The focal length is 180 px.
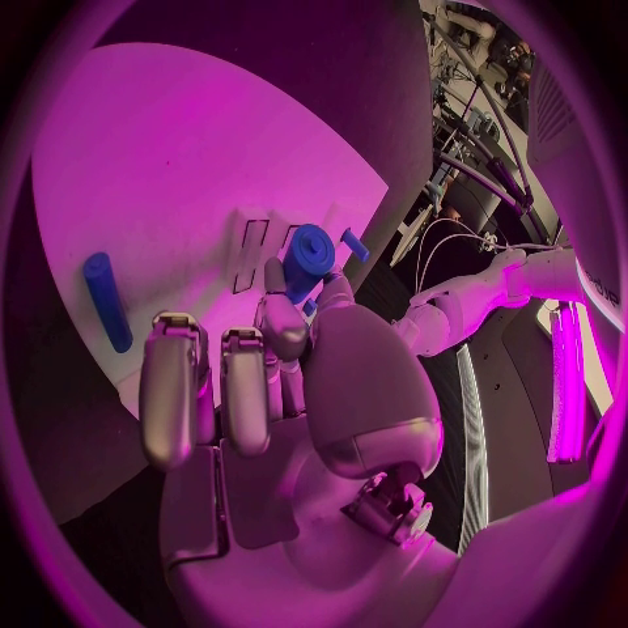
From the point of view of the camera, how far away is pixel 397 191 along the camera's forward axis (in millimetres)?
327

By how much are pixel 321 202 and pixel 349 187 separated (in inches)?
1.96

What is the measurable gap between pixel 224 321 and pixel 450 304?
40.5 centimetres

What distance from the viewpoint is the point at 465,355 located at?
2.277 metres

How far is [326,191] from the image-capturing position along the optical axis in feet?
0.520

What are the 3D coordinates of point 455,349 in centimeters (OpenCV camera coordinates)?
(263.1, 52.9, 248.3)

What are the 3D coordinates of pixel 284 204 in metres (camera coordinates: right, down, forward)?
(-0.020, -0.071, 0.132)

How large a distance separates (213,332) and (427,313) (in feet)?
1.166

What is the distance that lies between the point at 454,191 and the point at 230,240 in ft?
5.163

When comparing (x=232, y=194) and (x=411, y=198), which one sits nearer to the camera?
(x=232, y=194)

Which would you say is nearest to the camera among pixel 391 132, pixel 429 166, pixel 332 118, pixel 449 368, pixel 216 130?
pixel 216 130

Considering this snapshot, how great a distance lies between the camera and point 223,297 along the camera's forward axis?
0.145 m

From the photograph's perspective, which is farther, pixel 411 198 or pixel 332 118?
pixel 411 198

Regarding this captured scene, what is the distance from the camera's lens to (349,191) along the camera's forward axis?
189mm

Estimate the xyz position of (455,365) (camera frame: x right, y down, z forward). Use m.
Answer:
(2.372, 0.680, 2.213)

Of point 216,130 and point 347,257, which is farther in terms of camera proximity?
point 347,257

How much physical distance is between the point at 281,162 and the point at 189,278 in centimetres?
9.0

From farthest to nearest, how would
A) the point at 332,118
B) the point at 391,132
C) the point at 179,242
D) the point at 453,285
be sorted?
1. the point at 453,285
2. the point at 391,132
3. the point at 332,118
4. the point at 179,242

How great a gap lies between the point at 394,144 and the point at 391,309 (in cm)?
194.5

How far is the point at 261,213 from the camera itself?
11.1 centimetres

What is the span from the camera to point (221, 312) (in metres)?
0.156

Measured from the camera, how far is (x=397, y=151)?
0.208 meters

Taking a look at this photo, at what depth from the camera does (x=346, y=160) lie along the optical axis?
0.482ft
